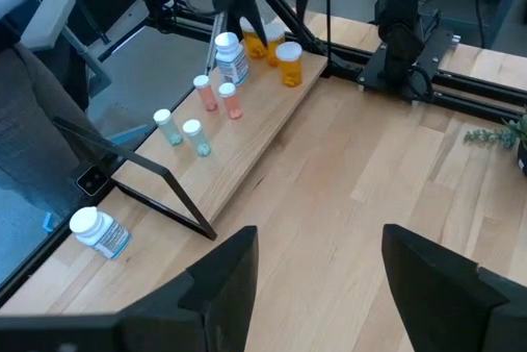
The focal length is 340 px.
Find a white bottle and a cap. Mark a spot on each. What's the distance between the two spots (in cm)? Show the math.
White bottle: pixel (103, 234), depth ≈ 47.3 cm
Cap: pixel (288, 51), depth ≈ 58.2 cm
Offset across the image ≈ 39.9 cm
Depth offset = 58.2 - 47.3 = 10.9 cm
Distance = √(offset across the image² + depth offset²) = √(39.9² + 10.9²) = 41.4 cm
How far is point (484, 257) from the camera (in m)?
0.452
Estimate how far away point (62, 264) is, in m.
0.519
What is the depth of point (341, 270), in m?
0.465
